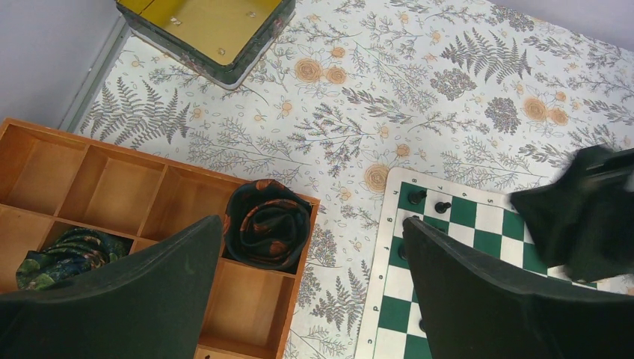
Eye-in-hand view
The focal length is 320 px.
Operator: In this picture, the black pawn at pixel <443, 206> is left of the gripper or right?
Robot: Right.
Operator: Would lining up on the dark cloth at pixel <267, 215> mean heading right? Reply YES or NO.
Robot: NO.
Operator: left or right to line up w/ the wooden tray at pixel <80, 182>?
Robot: Left.
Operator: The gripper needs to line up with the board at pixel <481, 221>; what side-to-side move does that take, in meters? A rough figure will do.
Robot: Right 0.22 meters.
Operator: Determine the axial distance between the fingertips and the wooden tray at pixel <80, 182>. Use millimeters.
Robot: 138 millimeters.
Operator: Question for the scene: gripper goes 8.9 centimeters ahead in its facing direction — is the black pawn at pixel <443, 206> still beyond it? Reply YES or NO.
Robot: YES.
